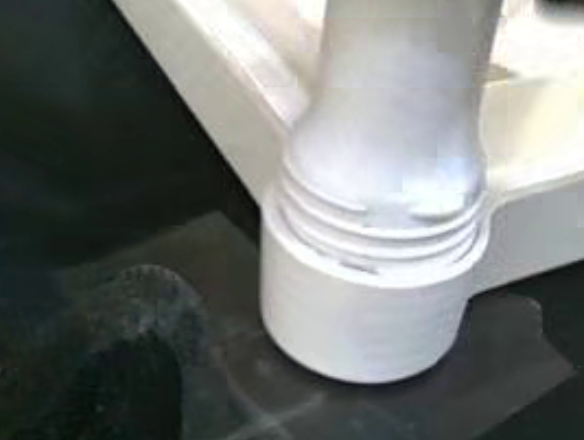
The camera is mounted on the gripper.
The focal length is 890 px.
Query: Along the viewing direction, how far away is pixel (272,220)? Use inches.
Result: 8.0 inches
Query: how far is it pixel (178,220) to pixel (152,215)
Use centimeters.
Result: 0.8 centimeters
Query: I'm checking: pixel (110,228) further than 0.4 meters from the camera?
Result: no
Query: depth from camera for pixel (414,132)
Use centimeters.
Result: 17.7 centimeters
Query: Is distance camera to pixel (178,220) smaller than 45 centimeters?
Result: yes
